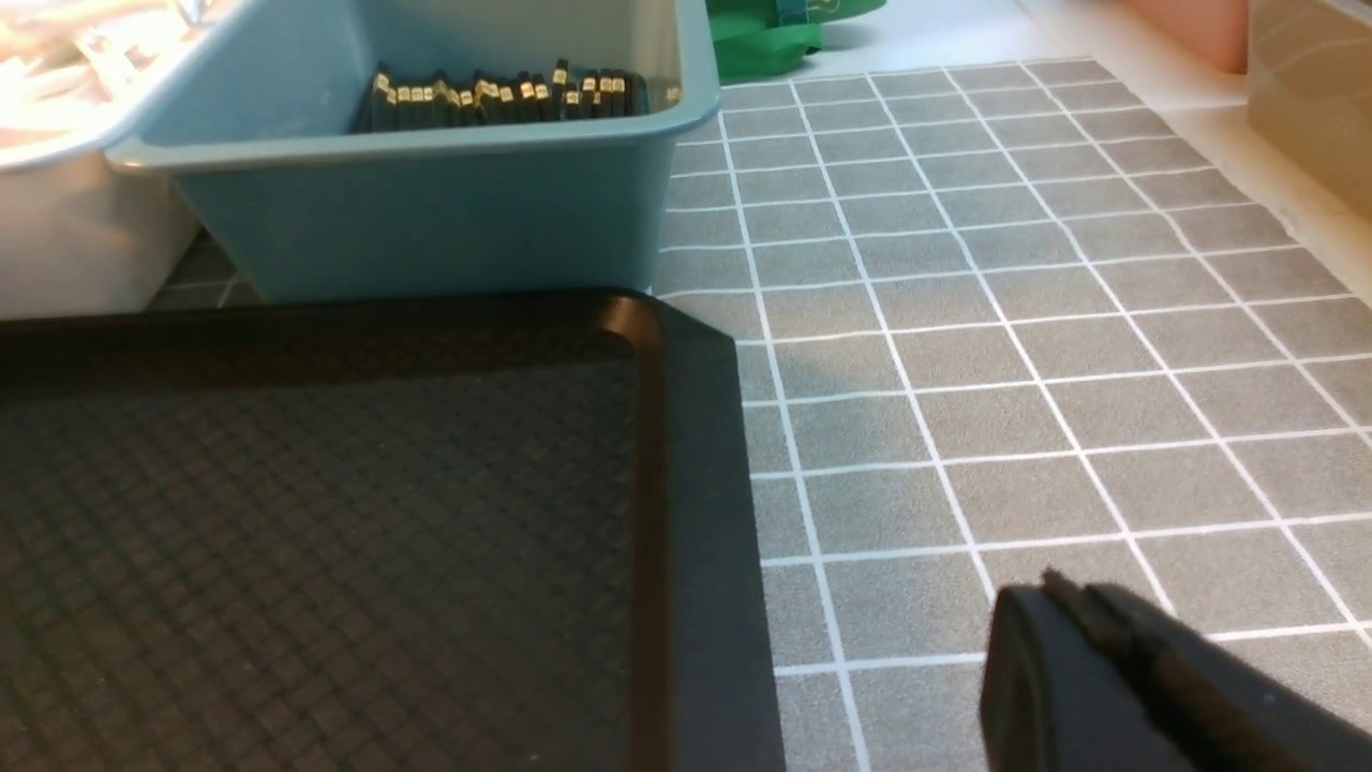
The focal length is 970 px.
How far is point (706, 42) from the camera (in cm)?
40.6
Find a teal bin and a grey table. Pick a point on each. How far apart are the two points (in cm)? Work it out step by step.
Teal bin: pixel (429, 213), depth ≈ 37.9 cm
Grey table: pixel (1017, 323), depth ≈ 40.8 cm
Difference across the image ≈ 24.2 cm
Depth difference = 40.8 - 37.9 = 2.9 cm
Distance = sqrt(difference across the image^2 + depth difference^2) = sqrt(24.2^2 + 2.9^2) = 24.4 cm
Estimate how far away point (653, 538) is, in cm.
31.0
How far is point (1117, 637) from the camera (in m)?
0.094
